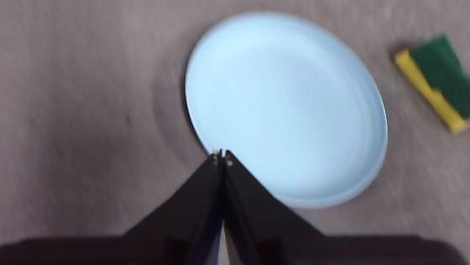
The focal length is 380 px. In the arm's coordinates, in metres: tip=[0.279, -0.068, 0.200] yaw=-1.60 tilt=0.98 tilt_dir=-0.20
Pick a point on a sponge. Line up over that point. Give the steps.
Sponge: pixel (430, 65)
Spot straight below the gripper: (161, 262)
Offset right in the picture ≈ 0.276 m
Offset up in the picture ≈ 0.203 m
Picture right, in the arm's axes = (cos(yaw), sin(yaw)) = (cos(-1.60), sin(-1.60)) = (-0.029, -1.000)
Picture up, in the arm's axes = (-sin(yaw), cos(yaw)) = (1.000, -0.029)
Move = offset right * picture right + offset up * picture up = 0.276 * (-0.029, -1.000) + 0.203 * (1.000, -0.029) = (0.195, -0.282) m
New position = tip + move = (0.279, -0.068) + (0.195, -0.282) = (0.474, -0.350) m
Distance to move = sqrt(0.195^2 + (-0.282)^2) = 0.343 m
Lined up to begin with (within 0.02 m)? 0.343 >= 0.02, so no
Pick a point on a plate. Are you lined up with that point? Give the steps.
Plate: pixel (279, 94)
Spot straight below the gripper: (161, 262)
Offset right in the picture ≈ 0.105 m
Offset up in the picture ≈ 0.156 m
Picture right, in the arm's axes = (cos(yaw), sin(yaw)) = (cos(-1.60), sin(-1.60)) = (-0.029, -1.000)
Picture up, in the arm's axes = (-sin(yaw), cos(yaw)) = (1.000, -0.029)
Move = offset right * picture right + offset up * picture up = 0.105 * (-0.029, -1.000) + 0.156 * (1.000, -0.029) = (0.153, -0.110) m
New position = tip + move = (0.279, -0.068) + (0.153, -0.110) = (0.432, -0.178) m
Distance to move = sqrt(0.153^2 + (-0.110)^2) = 0.188 m
Lined up (within 0.02 m)? 0.188 >= 0.02, so no
